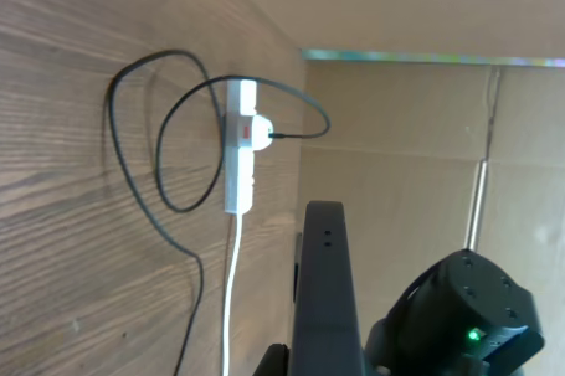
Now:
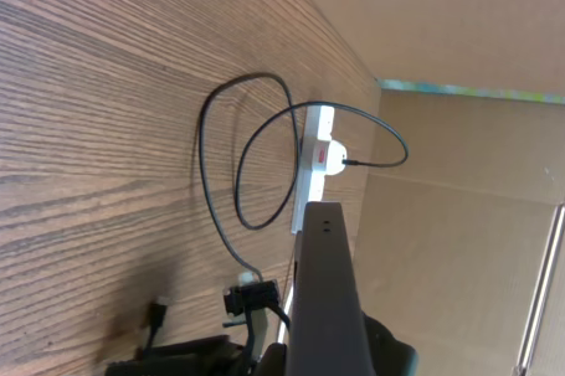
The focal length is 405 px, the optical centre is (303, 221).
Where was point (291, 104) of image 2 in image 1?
[207, 81]
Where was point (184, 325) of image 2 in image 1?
[117, 317]
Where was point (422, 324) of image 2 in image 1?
[367, 287]
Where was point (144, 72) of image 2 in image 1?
[30, 55]
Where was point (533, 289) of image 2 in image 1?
[463, 242]
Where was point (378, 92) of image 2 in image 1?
[302, 63]
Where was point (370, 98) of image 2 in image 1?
[294, 69]
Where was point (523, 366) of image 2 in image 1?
hidden
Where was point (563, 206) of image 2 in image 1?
[484, 161]
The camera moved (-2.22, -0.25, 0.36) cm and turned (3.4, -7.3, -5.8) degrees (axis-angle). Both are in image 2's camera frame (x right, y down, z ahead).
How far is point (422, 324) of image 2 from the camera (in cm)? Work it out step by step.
In image 1: (367, 287)
Lens distortion: small
Corrected for the turn = (367, 287) rotated by (-3.4, 7.3, 5.8) degrees = (414, 323)
Shift in x = 414 − 422 = -8 px, too small to triangulate
Estimated depth ≈ 100.8 cm
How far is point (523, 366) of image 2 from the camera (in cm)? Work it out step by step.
In image 1: hidden, so can't triangulate
Estimated depth ≈ 92.4 cm
